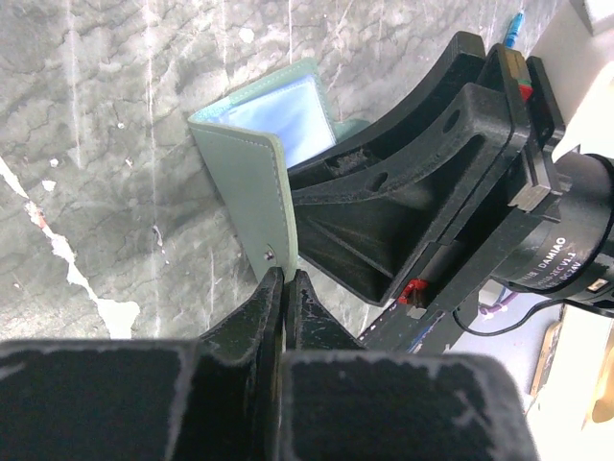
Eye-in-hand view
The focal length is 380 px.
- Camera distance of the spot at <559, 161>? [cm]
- 13.4 centimeters, roughly.
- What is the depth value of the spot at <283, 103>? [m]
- Depth: 0.203 meters.
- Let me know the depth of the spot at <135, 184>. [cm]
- The spot at <135, 184> sits about 16.2 centimeters away.
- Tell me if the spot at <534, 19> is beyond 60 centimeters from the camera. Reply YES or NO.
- NO
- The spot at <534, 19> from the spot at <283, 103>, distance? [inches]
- Roughly 13.9 inches in a straight line.
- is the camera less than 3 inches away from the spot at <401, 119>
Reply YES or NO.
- NO
